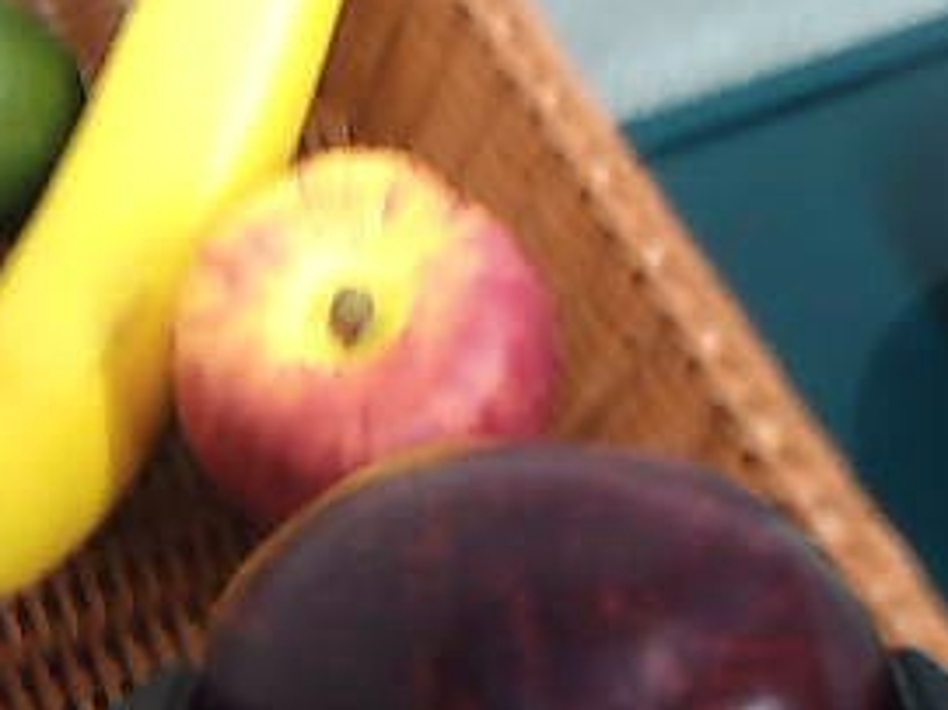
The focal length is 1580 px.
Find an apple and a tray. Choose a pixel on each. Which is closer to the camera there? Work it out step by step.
Apple: pixel (365, 320), depth ≈ 26.8 cm
Tray: pixel (830, 180), depth ≈ 38.6 cm
Compare the depths: 26.8 < 38.6
Closer: apple
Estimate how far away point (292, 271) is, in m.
0.271
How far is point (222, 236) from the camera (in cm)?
27.5
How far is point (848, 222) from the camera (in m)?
0.380
